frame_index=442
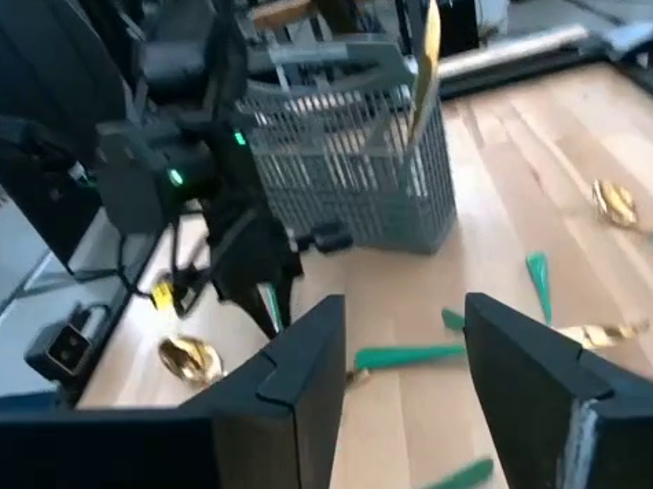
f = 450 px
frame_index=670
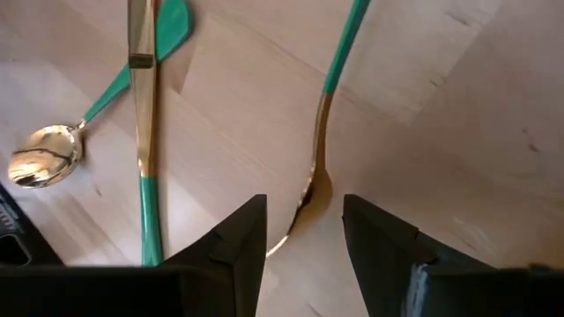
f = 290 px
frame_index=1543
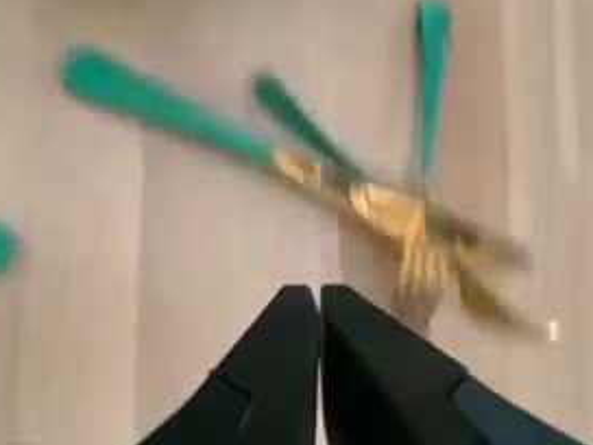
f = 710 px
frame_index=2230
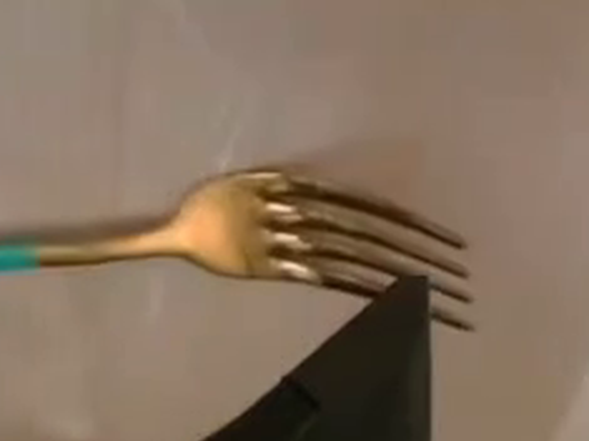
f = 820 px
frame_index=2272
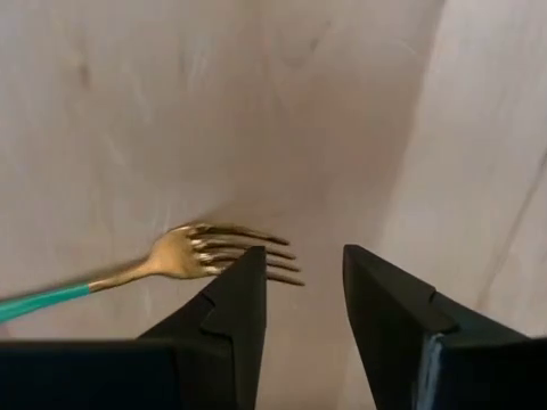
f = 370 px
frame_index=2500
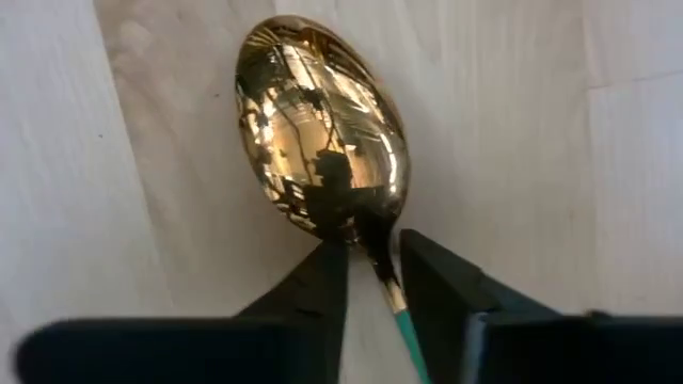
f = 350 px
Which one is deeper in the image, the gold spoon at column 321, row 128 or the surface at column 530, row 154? the surface at column 530, row 154
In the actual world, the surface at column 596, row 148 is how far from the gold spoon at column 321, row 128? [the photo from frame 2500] around 3.7 in
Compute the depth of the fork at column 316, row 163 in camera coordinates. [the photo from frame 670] around 4.7 in
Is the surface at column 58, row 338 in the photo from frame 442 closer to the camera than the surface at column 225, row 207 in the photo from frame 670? no
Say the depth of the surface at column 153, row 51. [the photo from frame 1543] around 12.2 in
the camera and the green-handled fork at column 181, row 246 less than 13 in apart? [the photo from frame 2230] yes
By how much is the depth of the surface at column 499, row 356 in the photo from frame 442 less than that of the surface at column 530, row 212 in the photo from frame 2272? 1.9 in
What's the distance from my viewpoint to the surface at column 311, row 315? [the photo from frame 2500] around 2.3 in
